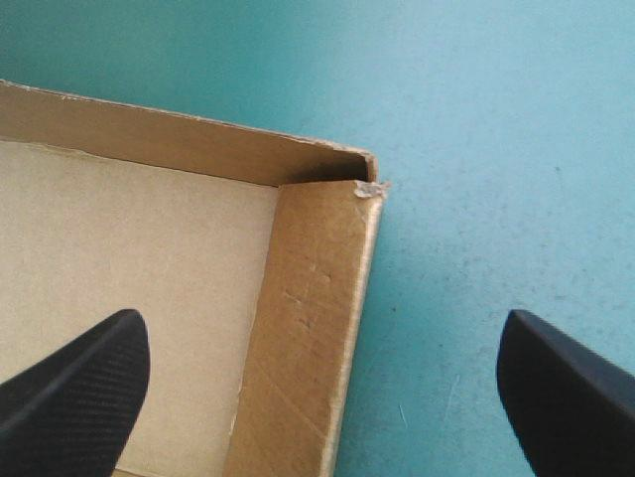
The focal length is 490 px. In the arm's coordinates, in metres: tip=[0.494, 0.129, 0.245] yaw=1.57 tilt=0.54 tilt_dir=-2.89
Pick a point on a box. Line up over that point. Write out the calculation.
Box: at (232, 233)
Where the gripper would land: (340, 329)
Gap right in the picture ~ -0.075 m
Gap up in the picture ~ 0.047 m
Picture right, in the arm's axes = (cos(yaw), sin(yaw)) = (cos(1.57), sin(1.57)) = (0.001, 1.000)
Picture up, in the arm's axes = (-sin(yaw), cos(yaw)) = (-1.000, 0.001)
Move = gap right * picture right + gap up * picture up = -0.075 * (0.001, 1.000) + 0.047 * (-1.000, 0.001) = (-0.047, -0.075) m
Target = tip + move = (0.494, 0.129) + (-0.047, -0.075) = (0.447, 0.054) m
Distance to move = sqrt((-0.047)**2 + (-0.075)**2) = 0.089 m
Lined up already (within 0.02 m)? 0.089 >= 0.02, so no
